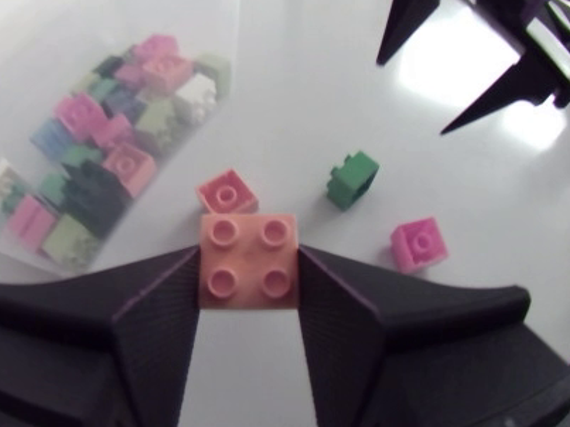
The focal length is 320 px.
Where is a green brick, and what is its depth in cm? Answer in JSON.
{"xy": [354, 176], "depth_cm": 21.0}
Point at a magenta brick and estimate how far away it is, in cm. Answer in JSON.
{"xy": [417, 242], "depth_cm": 19.5}
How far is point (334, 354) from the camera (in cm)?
6.2
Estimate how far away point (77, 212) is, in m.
0.186
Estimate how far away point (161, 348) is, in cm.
6.0
